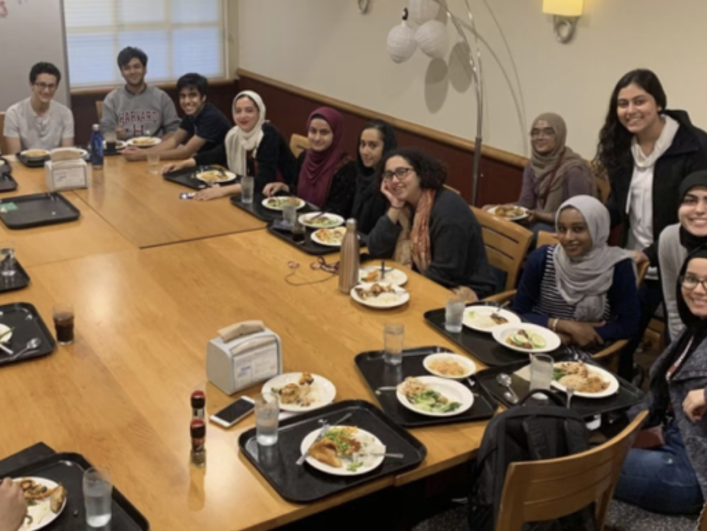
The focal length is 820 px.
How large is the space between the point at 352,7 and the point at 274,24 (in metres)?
1.32

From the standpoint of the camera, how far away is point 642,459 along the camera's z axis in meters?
2.50

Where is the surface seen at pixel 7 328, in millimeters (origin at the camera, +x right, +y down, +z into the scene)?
(-1152, 213, 2679)

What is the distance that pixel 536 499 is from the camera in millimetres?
1990

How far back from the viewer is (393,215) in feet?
11.7

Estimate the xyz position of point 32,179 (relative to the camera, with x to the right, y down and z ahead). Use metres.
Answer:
(-1.81, -0.48, 4.49)

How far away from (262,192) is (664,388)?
7.72 ft

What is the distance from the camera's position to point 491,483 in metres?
2.13

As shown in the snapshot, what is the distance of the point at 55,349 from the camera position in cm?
262

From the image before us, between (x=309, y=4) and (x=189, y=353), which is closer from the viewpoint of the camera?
(x=189, y=353)

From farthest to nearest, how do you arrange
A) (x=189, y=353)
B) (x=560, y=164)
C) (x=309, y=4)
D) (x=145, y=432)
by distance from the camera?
(x=309, y=4)
(x=560, y=164)
(x=189, y=353)
(x=145, y=432)

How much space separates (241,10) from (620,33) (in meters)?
4.56

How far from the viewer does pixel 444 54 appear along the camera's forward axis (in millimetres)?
5590

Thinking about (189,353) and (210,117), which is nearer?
(189,353)

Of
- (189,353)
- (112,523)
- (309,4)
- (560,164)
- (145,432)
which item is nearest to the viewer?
(112,523)

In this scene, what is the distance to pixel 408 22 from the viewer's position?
18.2ft

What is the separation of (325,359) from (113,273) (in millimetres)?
1084

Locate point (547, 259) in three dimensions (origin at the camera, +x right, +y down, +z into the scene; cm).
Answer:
(77, -3, 335)

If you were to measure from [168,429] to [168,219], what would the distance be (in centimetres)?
186

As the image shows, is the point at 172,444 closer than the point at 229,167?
Yes

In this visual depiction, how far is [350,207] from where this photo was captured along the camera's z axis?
4353 millimetres

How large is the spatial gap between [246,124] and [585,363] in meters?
2.71

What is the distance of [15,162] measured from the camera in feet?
15.8
